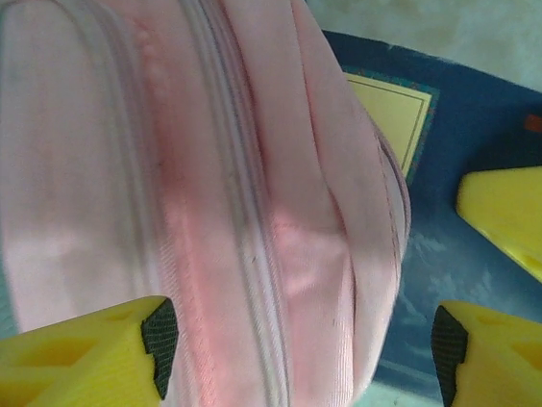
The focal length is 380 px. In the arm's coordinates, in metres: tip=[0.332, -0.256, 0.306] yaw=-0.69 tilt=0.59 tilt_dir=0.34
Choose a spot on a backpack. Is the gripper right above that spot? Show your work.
Backpack: at (195, 157)
Going straight down, the gripper lands at: (277, 282)
Offset right in the picture ≈ -0.026 m
Offset up in the picture ≈ 0.043 m
Picture right, in the arm's axes = (cos(yaw), sin(yaw)) = (cos(-0.69), sin(-0.69)) = (0.771, -0.637)
Picture up, in the arm's axes = (-sin(yaw), cos(yaw)) = (0.637, 0.771)
Move = offset right * picture right + offset up * picture up = -0.026 * (0.771, -0.637) + 0.043 * (0.637, 0.771) = (0.007, 0.050) m
Target = tip + move = (0.332, -0.256) + (0.007, 0.050) = (0.339, -0.206) m
Length of the move = sqrt(0.007^2 + 0.050^2) = 0.050 m
Lined up (within 0.02 m)? 0.050 >= 0.02, so no
